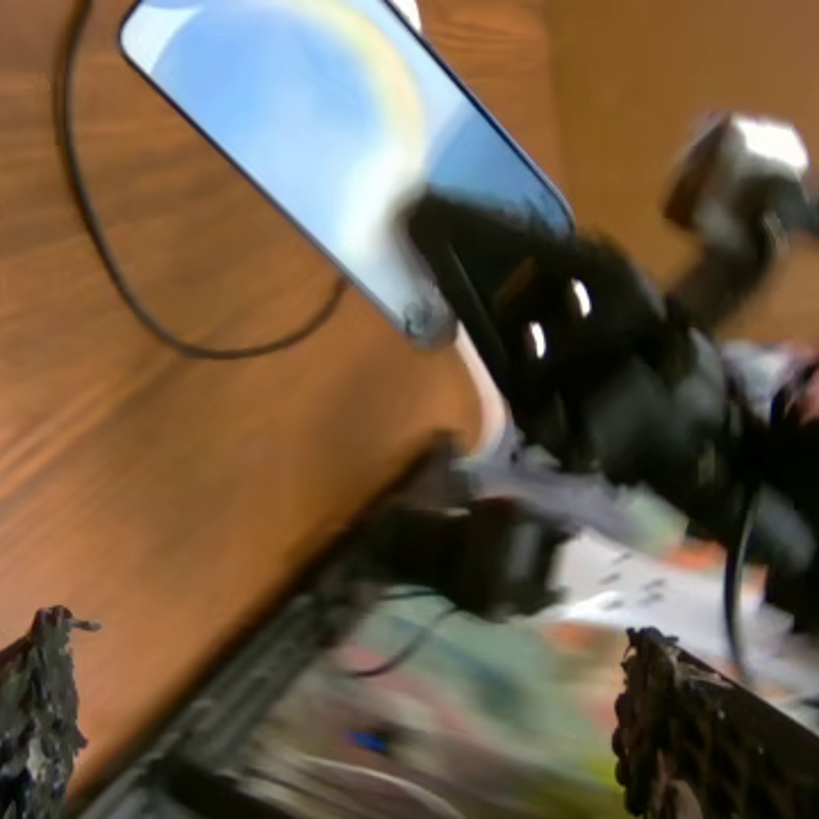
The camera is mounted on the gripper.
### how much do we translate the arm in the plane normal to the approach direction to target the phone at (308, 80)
Left 1.7 cm; up 6.3 cm

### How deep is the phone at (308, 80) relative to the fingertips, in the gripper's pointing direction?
20.0 cm

